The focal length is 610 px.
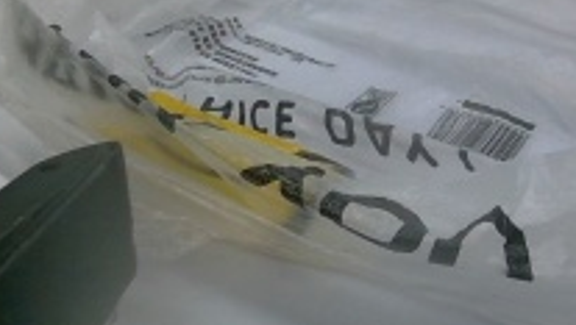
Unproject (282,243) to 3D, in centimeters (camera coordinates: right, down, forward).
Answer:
(-0.1, 2.4, 19.0)

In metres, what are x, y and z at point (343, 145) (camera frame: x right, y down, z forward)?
(0.019, -0.006, 0.206)

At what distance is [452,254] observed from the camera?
0.139 m

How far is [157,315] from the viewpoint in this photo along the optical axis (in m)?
0.179

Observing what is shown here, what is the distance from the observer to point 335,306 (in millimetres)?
172

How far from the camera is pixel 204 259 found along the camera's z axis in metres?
0.192

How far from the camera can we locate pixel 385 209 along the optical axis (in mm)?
145

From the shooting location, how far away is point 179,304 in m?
0.181

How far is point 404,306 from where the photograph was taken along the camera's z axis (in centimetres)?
16.8

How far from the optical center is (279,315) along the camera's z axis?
17.2 cm

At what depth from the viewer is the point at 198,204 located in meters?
0.193

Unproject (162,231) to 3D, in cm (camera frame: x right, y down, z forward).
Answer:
(-3.9, 2.2, 20.4)
